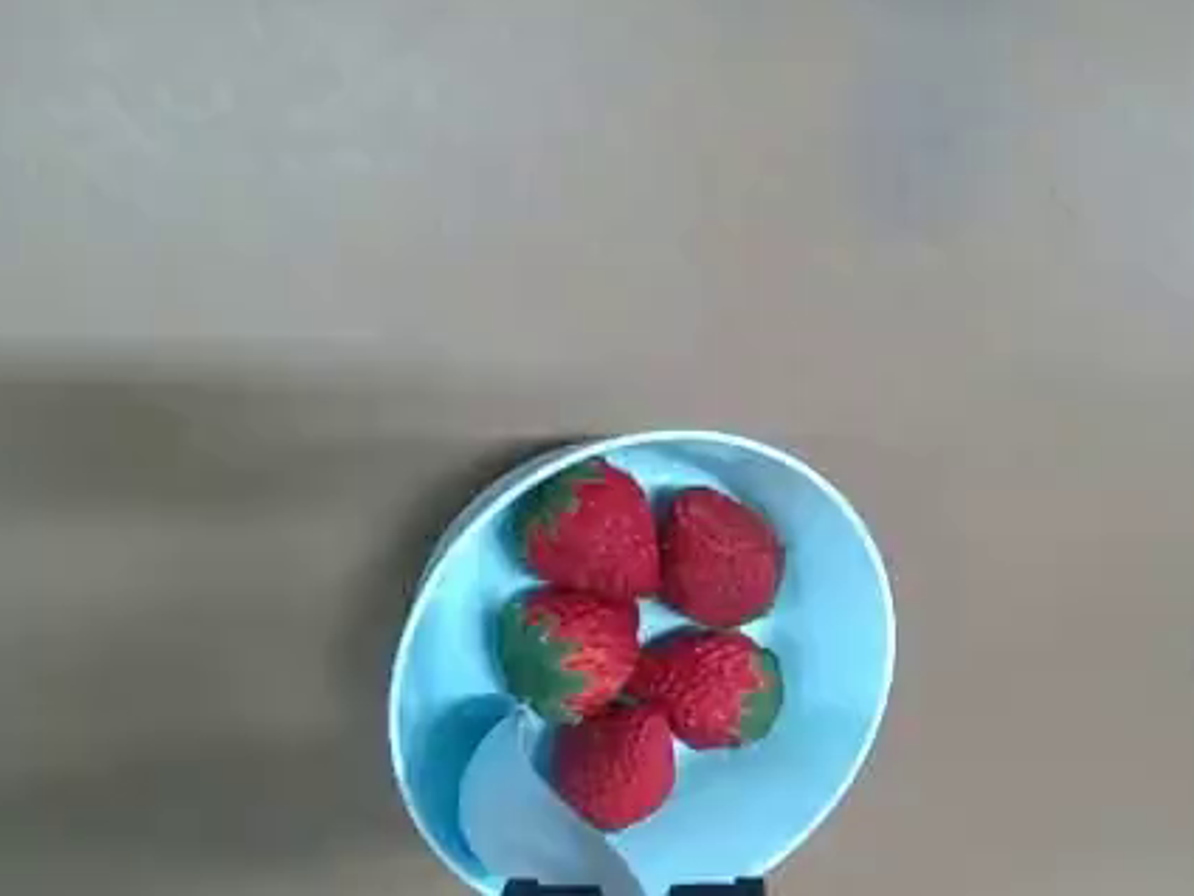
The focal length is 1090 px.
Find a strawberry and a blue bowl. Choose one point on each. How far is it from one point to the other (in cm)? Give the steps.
Strawberry: pixel (587, 531), depth ~ 23.6 cm
Blue bowl: pixel (742, 807), depth ~ 27.9 cm
Gap across the image ~ 7.7 cm
Depth gap = 27.9 - 23.6 = 4.3 cm
Total distance = sqrt(gap across the image**2 + depth gap**2) = sqrt(7.7**2 + 4.3**2) = 8.8 cm
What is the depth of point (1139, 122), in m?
0.310
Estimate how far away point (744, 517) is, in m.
0.252
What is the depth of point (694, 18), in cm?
25.0
